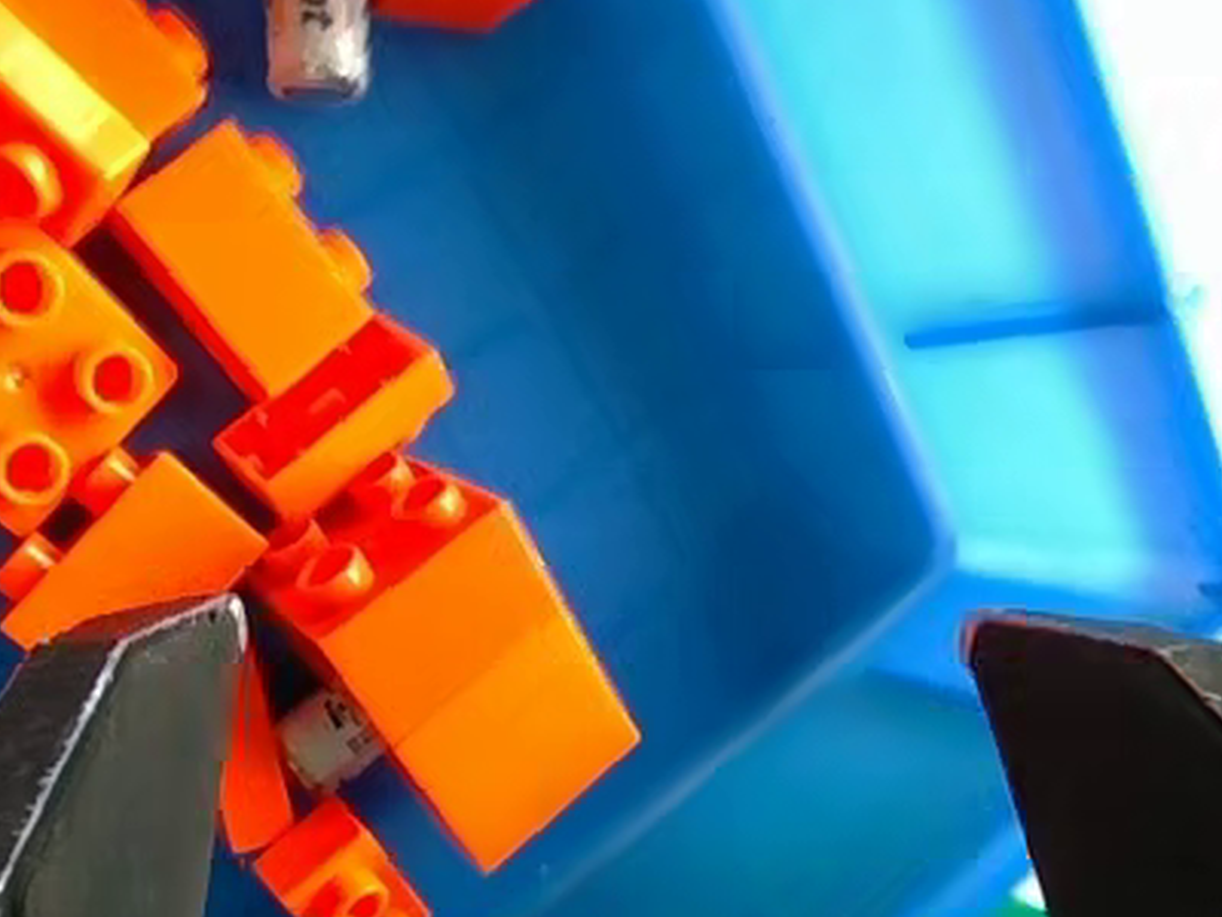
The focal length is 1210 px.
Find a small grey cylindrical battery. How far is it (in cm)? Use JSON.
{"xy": [316, 4], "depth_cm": 15.3}
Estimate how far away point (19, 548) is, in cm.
14.7
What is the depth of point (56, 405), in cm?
14.6
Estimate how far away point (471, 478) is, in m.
0.188
